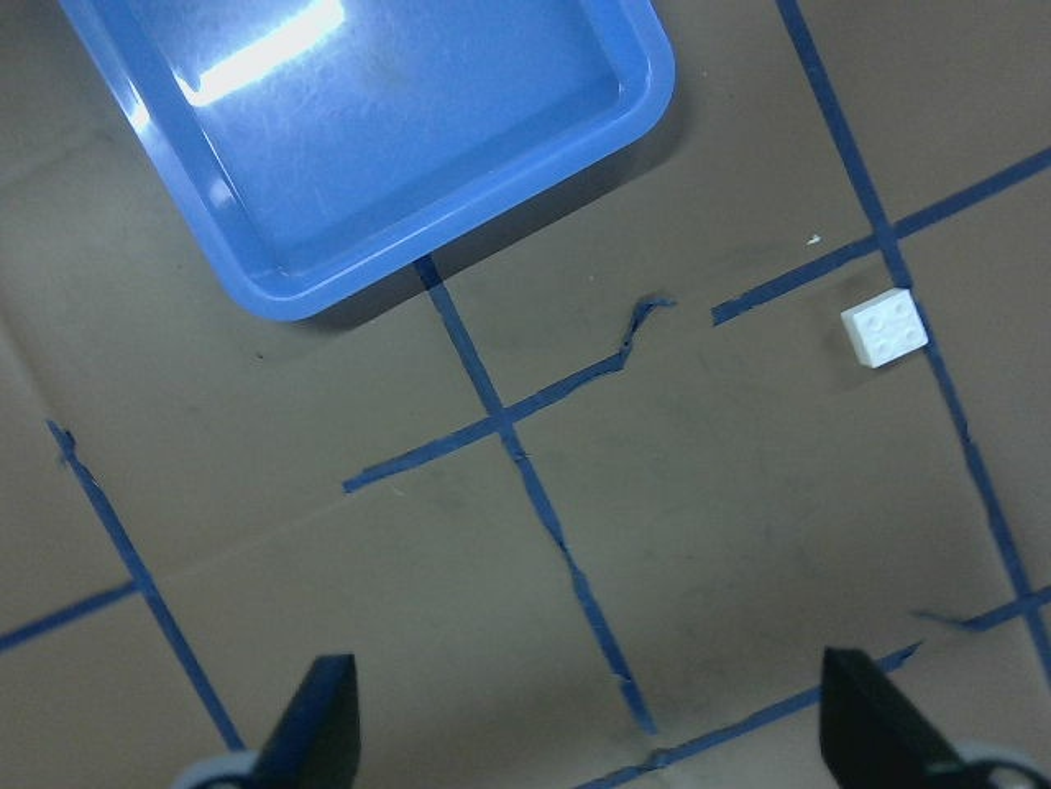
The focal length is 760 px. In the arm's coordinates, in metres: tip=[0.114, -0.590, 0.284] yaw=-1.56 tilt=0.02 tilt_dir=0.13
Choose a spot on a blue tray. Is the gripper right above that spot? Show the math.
Blue tray: at (325, 138)
Where the gripper would land: (552, 448)
Offset right in the picture ≈ -0.122 m
Offset up in the picture ≈ 0.178 m
Picture right, in the arm's axes = (cos(yaw), sin(yaw)) = (cos(-1.56), sin(-1.56)) = (0.011, -1.000)
Picture up, in the arm's axes = (-sin(yaw), cos(yaw)) = (1.000, 0.011)
Move = offset right · picture right + offset up · picture up = -0.122 · (0.011, -1.000) + 0.178 · (1.000, 0.011) = (0.177, 0.124) m
Target = tip + move = (0.114, -0.590) + (0.177, 0.124) = (0.291, -0.466) m
Length of the move = √(0.177² + 0.124²) = 0.216 m
Lined up (within 0.02 m)? 0.216 ≥ 0.02, so no
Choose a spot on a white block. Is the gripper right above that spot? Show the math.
White block: at (884, 327)
Where the gripper would land: (552, 448)
Offset right in the picture ≈ 0.179 m
Offset up in the picture ≈ 0.067 m
Picture right, in the arm's axes = (cos(yaw), sin(yaw)) = (cos(-1.56), sin(-1.56)) = (0.011, -1.000)
Picture up, in the arm's axes = (-sin(yaw), cos(yaw)) = (1.000, 0.011)
Move = offset right · picture right + offset up · picture up = 0.179 · (0.011, -1.000) + 0.067 · (1.000, 0.011) = (0.069, -0.178) m
Target = tip + move = (0.114, -0.590) + (0.069, -0.178) = (0.183, -0.768) m
Length of the move = √(0.069² + (-0.178)²) = 0.191 m
Lined up (within 0.02 m)? 0.191 ≥ 0.02, so no
